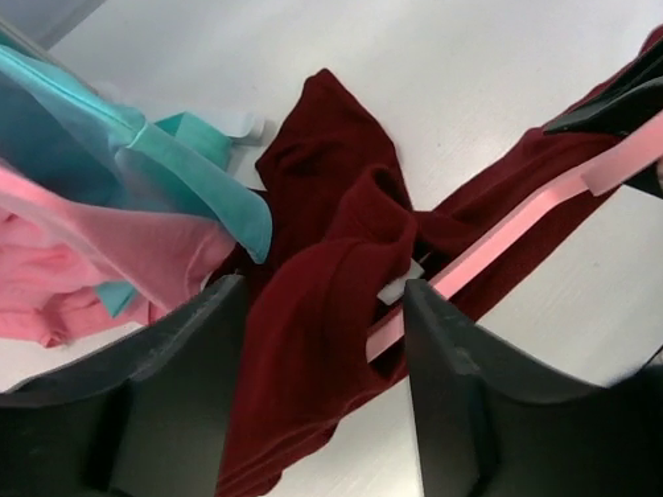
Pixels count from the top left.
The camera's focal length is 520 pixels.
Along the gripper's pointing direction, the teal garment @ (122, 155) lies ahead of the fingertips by 14cm.
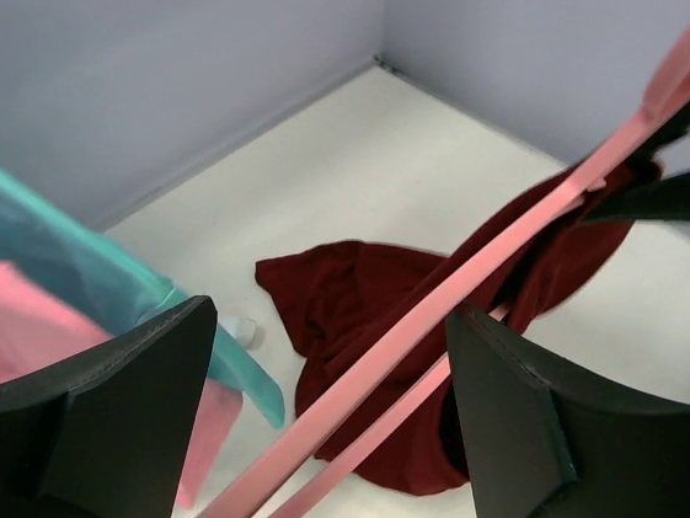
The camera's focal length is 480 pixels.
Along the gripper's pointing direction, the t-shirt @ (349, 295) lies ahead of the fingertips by 23cm.
